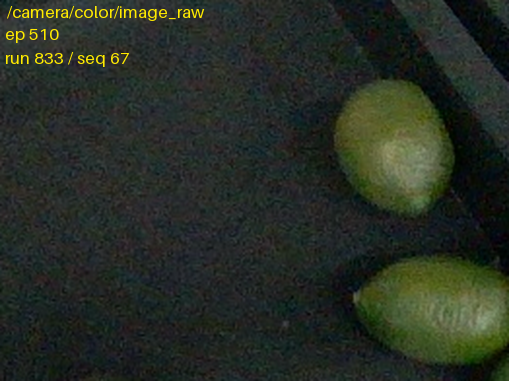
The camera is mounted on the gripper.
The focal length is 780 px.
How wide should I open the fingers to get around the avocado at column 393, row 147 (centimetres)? about 6.2 cm
